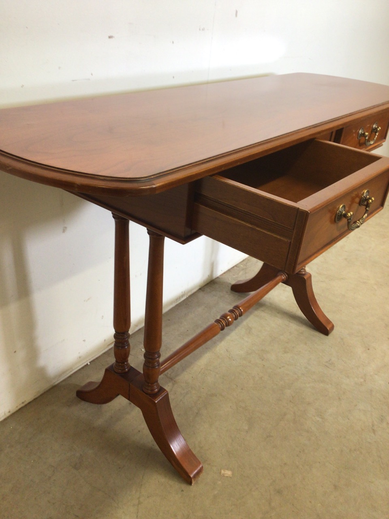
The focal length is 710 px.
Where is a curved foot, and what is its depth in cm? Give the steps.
Location: (166, 429)
Opposite edges: (136, 379), (195, 478)
Apparent size = √((195 - 136)² + (478 - 379)²) = 115 px
Real size ≈ 25.3 cm
Distance = focal length · real size / apparent size = 710 · 25.3 / 115 = 156.2 cm
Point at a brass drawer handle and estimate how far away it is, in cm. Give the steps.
Location: (349, 215)
Opposite edges: (336, 222), (372, 196)
Apparent size = √((372 - 336)² + (222 - 196)²) = 44 px
Real size ≈ 8.1 cm
Distance = focal length · real size / apparent size = 710 · 8.1 / 44 = 130.7 cm
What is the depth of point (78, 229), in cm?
161.8
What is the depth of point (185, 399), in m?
1.741
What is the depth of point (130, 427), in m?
1.648
